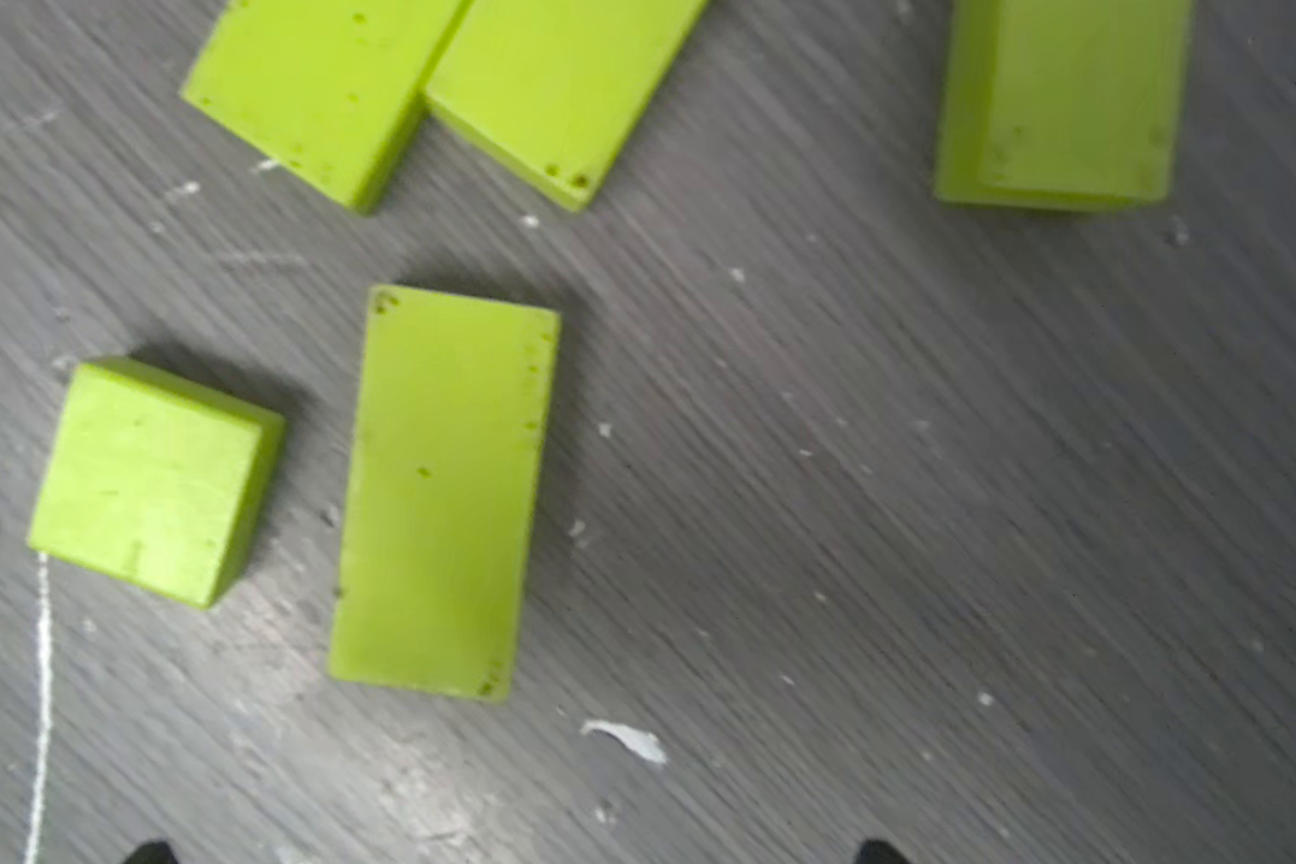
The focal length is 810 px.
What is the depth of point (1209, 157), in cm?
13.5
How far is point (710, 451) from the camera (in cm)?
14.0
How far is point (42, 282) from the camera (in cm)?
13.8
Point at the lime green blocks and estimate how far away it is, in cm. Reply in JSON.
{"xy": [441, 492], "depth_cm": 12.7}
